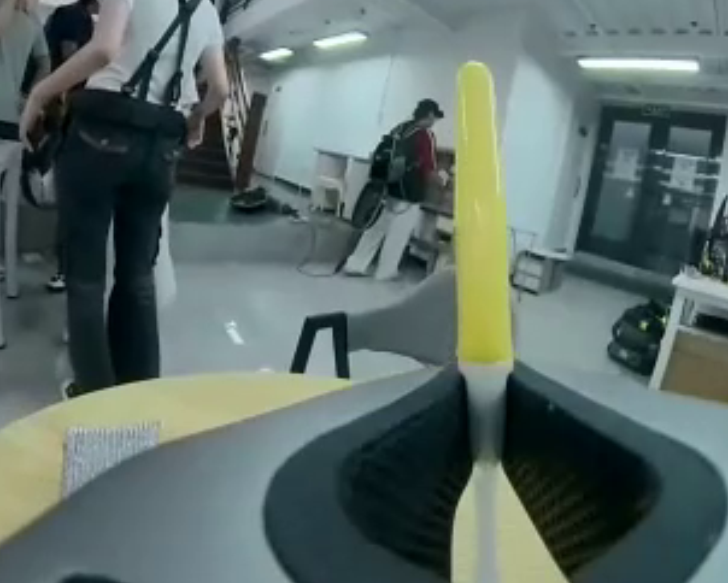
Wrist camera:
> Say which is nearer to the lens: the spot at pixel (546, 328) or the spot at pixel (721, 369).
The spot at pixel (721, 369).
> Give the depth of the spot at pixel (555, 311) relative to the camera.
About 3.13 meters.
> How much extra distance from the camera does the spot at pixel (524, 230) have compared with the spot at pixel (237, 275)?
About 0.64 meters.
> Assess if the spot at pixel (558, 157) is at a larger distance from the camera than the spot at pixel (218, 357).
Yes.
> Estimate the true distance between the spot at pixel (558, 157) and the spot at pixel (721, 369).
About 3.10 meters.
